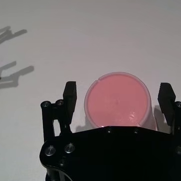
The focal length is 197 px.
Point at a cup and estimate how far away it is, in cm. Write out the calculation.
Position in the image: (117, 100)
Edge pixels: (85, 98), (151, 101)
Span in pixels = √((151 - 85)² + (101 - 98)²) = 66 px
Physical span ≈ 5.3 cm
Depth = focal length × physical span / span in pixels = 197 × 5.3 / 66 = 15.8 cm
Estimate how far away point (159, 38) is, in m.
0.28
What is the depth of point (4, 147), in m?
0.23
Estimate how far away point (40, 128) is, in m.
0.24
